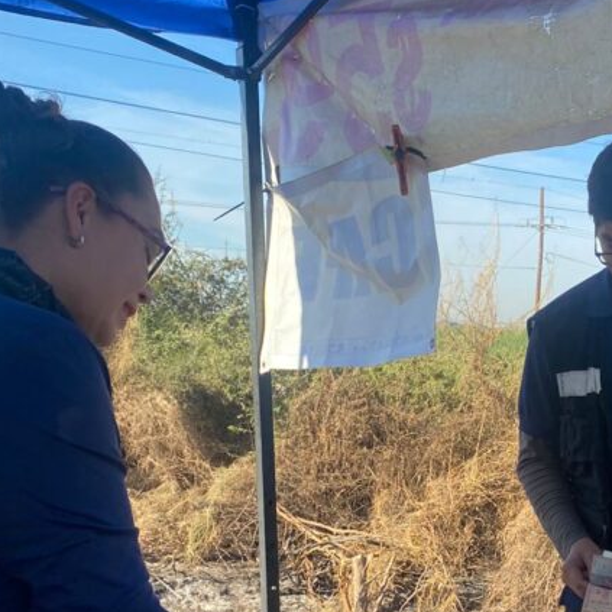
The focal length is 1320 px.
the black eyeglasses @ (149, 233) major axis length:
16 cm
